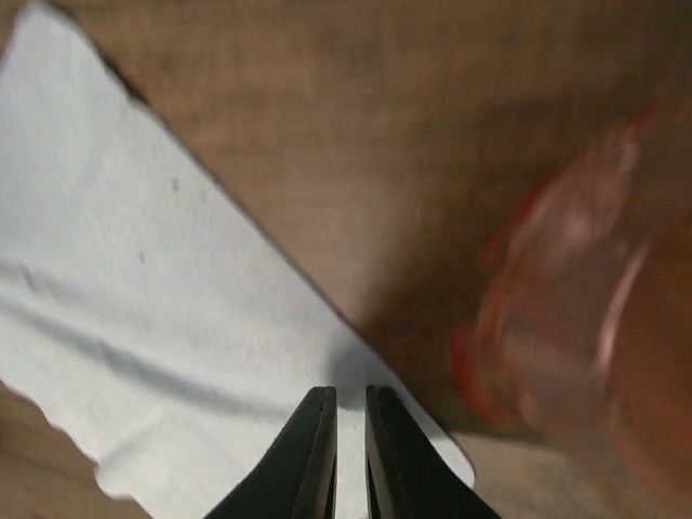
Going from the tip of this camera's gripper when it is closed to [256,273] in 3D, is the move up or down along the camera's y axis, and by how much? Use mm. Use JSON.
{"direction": "up", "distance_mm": 31}

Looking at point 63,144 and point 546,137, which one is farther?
point 63,144

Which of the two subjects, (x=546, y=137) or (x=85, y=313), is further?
(x=85, y=313)

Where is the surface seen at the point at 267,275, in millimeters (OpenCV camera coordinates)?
(-16, 3, 91)

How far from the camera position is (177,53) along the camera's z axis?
0.076m

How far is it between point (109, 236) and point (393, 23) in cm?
8.2

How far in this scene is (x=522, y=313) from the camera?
7.5cm

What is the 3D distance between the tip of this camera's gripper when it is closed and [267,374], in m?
0.023

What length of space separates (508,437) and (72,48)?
119 mm

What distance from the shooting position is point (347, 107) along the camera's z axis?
2.75 inches

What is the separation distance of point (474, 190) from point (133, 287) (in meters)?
0.087

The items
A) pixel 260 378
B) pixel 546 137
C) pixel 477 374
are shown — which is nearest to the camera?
pixel 546 137

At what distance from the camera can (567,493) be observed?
0.291 ft

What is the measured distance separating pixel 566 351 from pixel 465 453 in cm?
3.5

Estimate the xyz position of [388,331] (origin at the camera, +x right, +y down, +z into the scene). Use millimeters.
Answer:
(9, 15, 87)

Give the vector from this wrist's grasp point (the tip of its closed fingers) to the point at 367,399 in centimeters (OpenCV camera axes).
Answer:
(0.4, -0.4, -0.3)

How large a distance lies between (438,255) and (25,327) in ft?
0.447

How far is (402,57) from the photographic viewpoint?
0.209 feet

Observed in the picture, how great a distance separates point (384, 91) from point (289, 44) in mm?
18

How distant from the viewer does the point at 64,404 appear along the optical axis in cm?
14.9

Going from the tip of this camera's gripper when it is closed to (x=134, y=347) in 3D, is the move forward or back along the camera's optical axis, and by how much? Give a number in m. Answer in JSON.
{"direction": "forward", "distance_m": 0.024}

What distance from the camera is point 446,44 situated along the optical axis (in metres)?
0.061

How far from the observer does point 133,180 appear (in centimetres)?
9.3

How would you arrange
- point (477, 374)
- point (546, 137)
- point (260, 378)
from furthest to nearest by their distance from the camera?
point (260, 378) > point (477, 374) > point (546, 137)

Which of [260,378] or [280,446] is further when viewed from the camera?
[260,378]

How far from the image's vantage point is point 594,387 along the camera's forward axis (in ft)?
0.249

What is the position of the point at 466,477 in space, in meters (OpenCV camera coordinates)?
(0.028, 0.050, 0.096)
